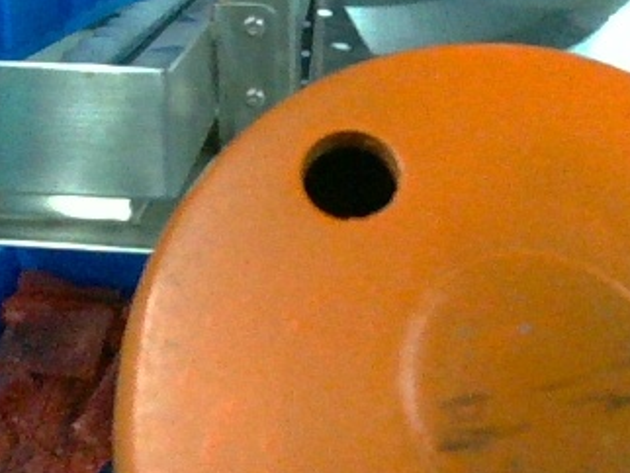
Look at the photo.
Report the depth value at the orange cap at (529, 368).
70 millimetres.
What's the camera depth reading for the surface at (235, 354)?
I'd estimate 72 millimetres.
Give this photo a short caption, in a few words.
Orange round object beside metal equipment
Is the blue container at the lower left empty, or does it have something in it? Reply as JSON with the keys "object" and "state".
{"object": "blue container", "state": "has something in it"}
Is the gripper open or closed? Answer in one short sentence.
I can't tell, because no gripper fingers or jaws can be clearly made out in the photo.
